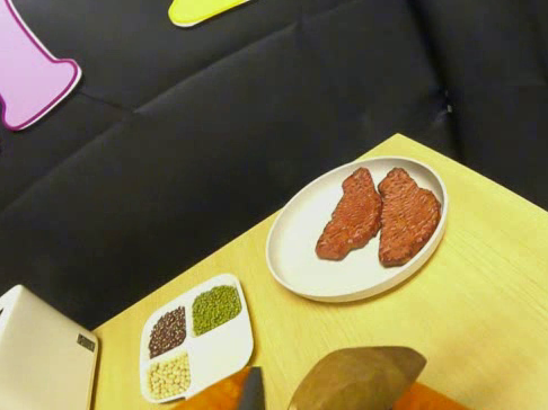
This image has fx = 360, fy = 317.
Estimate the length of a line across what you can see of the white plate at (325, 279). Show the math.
Real size ≈ 21.0 cm
Edges: (267, 260), (448, 200)
Apparent size = √((448 − 267)² + (260 − 200)²) = 191 px
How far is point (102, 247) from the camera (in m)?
0.548
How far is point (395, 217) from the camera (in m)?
0.369
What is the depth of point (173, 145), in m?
0.530
